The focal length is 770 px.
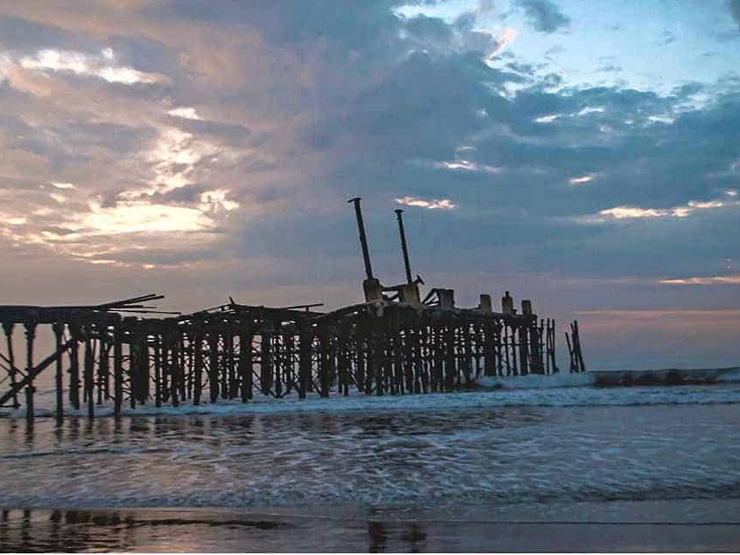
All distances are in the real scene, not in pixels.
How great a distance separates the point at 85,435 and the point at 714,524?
47.6 feet

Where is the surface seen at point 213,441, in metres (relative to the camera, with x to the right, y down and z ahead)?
(-3.21, 3.38, 15.84)

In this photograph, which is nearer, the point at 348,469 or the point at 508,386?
the point at 348,469

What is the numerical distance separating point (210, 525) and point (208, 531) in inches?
11.3

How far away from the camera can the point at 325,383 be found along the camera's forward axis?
28.6 metres

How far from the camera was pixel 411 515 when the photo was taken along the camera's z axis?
26.2ft

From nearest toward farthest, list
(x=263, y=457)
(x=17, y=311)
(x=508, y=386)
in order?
1. (x=263, y=457)
2. (x=17, y=311)
3. (x=508, y=386)

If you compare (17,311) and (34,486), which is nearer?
(34,486)

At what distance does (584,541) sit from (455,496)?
2.62 metres

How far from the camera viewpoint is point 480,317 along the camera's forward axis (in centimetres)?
3513

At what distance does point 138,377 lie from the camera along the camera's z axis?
89.6ft

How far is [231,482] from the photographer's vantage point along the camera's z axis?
10396 millimetres

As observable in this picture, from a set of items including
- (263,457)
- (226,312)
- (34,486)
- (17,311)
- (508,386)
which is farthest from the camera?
(508,386)

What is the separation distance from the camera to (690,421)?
18.0 metres

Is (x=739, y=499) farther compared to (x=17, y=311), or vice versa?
(x=17, y=311)

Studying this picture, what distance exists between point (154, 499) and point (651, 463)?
22.8ft

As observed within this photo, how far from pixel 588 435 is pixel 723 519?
7766mm

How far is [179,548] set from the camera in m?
6.65

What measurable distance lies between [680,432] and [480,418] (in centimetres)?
591

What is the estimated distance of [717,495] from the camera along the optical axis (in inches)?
348

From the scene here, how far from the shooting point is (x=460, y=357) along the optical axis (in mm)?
35084

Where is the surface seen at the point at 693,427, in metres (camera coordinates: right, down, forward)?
(6.95, 3.23, 16.36)

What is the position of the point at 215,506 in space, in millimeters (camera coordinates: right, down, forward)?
(-1810, 2683, 9043)
